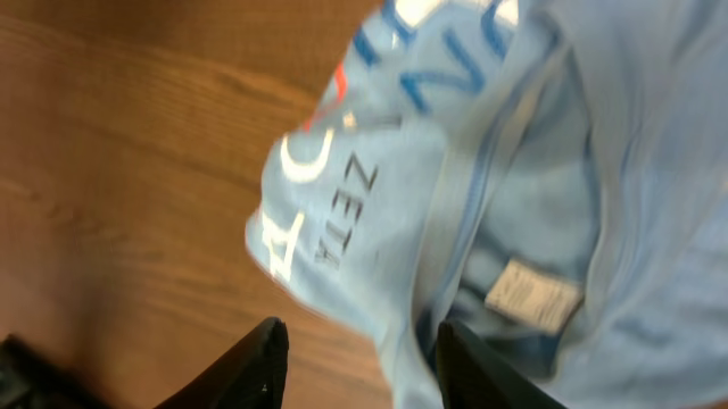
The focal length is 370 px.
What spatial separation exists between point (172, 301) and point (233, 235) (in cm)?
10.2

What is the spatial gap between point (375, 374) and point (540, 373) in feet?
0.38

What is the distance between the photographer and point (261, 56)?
24.3 cm

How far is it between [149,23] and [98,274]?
243mm

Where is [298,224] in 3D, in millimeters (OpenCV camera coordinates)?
(-31, 11, 182)

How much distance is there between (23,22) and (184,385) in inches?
14.30

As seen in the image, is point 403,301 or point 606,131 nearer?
point 606,131

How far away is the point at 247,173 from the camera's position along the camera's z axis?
0.27 meters

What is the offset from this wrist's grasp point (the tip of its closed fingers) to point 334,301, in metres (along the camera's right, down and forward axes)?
(-0.013, 0.017, 0.097)

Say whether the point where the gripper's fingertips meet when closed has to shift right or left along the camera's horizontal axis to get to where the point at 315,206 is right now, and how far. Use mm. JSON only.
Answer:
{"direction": "left", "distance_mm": 21}

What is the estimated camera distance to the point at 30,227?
392 mm

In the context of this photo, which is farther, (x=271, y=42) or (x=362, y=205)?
(x=271, y=42)

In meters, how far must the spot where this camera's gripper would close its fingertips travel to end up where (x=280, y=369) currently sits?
0.02

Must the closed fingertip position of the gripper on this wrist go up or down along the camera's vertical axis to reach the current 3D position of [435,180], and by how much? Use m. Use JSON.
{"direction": "up", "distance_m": 0.044}

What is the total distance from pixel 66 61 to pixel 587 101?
39.8 cm

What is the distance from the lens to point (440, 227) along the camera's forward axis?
0.16 m

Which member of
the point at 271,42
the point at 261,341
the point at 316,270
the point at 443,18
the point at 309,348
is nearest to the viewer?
the point at 261,341

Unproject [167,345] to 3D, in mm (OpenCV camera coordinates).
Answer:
(-178, 132, 338)

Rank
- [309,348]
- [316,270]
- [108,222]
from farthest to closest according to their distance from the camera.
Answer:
1. [108,222]
2. [309,348]
3. [316,270]

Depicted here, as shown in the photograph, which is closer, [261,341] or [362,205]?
[261,341]

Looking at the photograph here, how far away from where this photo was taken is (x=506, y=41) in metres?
0.15

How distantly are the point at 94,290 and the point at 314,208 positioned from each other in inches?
12.69

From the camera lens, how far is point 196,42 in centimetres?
26.2

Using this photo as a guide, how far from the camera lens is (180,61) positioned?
0.27 metres

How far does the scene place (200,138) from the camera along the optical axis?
0.28 m

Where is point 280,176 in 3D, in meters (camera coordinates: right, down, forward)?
(-0.040, -0.013, 0.182)

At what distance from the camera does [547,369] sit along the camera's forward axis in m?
0.17
